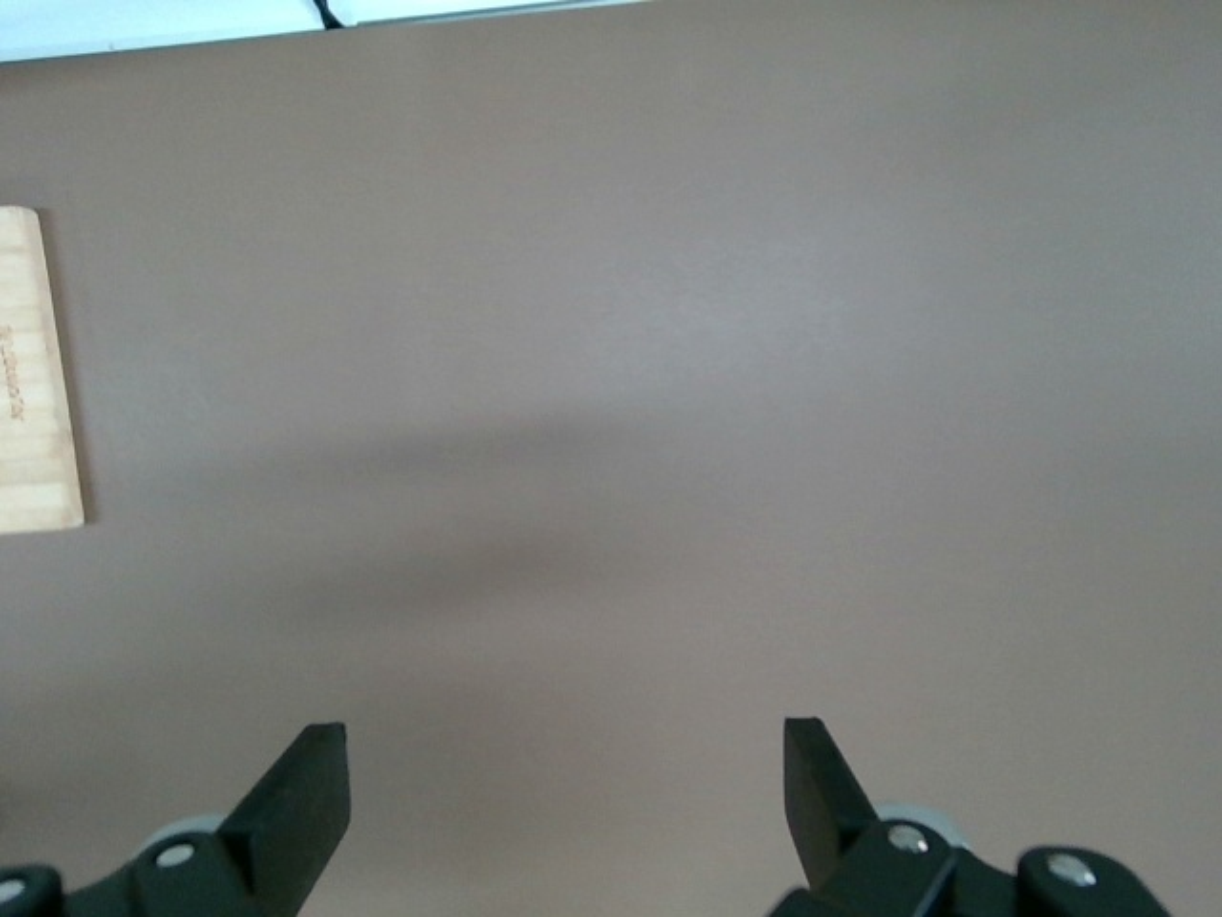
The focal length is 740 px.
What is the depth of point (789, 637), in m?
0.59
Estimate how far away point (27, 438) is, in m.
0.55
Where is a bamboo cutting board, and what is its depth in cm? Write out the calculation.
Position in the image: (41, 482)
Edges: (42, 249), (42, 530)
Size in the image = 530 - 249 = 281 px
True size ≈ 21.1 cm
Depth = focal length * true size / size in the image = 740 * 21.1 / 281 = 55.6 cm
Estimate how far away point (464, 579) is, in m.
0.58
